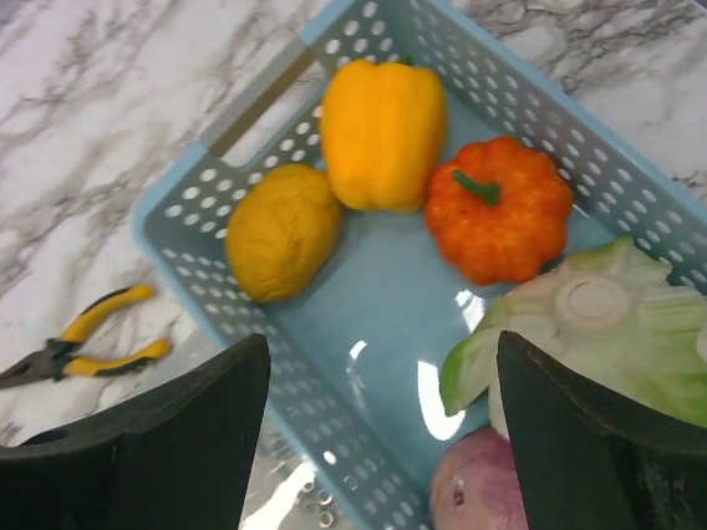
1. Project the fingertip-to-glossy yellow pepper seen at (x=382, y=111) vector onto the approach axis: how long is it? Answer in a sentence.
The fingertips would draw even with the glossy yellow pepper seen at (x=382, y=111) after a forward move of 0.159 m.
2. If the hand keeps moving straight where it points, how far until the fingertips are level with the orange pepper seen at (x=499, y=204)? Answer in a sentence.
The gripper's remaining advance to be level with the orange pepper seen at (x=499, y=204) is 0.115 m.
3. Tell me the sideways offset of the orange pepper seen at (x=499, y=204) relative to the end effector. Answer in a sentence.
To line the gripper up with the orange pepper seen at (x=499, y=204), it needs to move 0.058 m to the right.
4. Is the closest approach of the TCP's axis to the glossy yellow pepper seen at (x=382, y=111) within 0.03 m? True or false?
true
